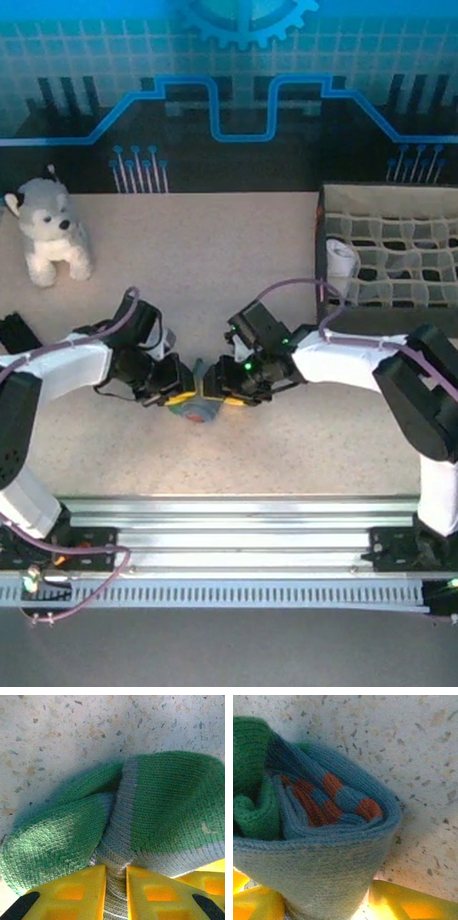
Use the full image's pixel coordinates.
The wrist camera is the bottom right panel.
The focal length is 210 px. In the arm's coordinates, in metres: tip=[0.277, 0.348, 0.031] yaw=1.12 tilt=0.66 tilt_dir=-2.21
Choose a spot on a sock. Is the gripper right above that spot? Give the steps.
Sock: pixel (313, 843)
Spot straight below the gripper: (327, 890)
Error right in the image ≈ 0.012 m, ignoring height (the point only appears left of the landing spot because of the viewpoint)
Error up in the image ≈ 0.037 m
Image right, in the arm's axes = (cos(yaw), sin(yaw)) = (cos(1.12), sin(1.12)) = (0.436, 0.900)
Image up, in the arm's axes = (-sin(yaw), cos(yaw)) = (-0.900, 0.436)
Move = error right · image right + error up · image up = 0.012 · (0.436, 0.900) + 0.037 · (-0.900, 0.436) = (-0.028, 0.027) m
New position = tip + move = (0.277, 0.348) + (-0.028, 0.027) = (0.249, 0.375) m
Distance to move = √((-0.028)² + 0.027²) = 0.039 m
Lined up (within 0.02 m)? 0.039 ≥ 0.02, so no
